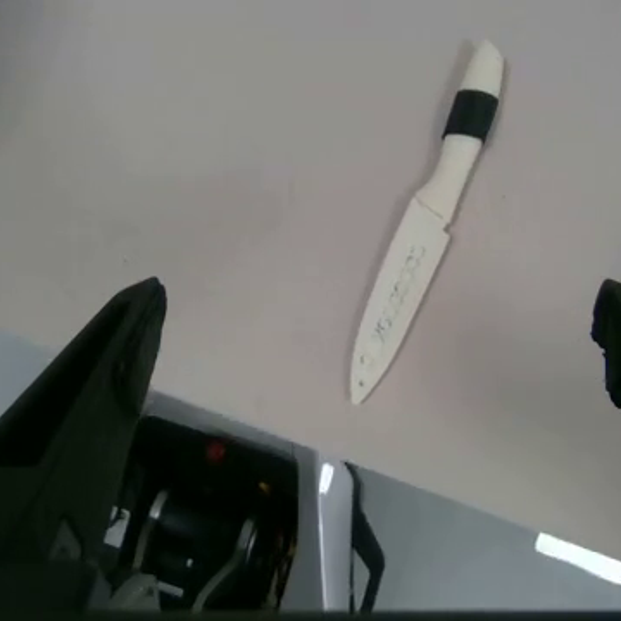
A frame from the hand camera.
Can the hand, opened 0.037 m, get around the white knife? Yes.
Tell me how long the white knife is, end to end. Measure in metres. 0.200
At what distance from the camera does the white knife appear? Measure in metres. 0.296
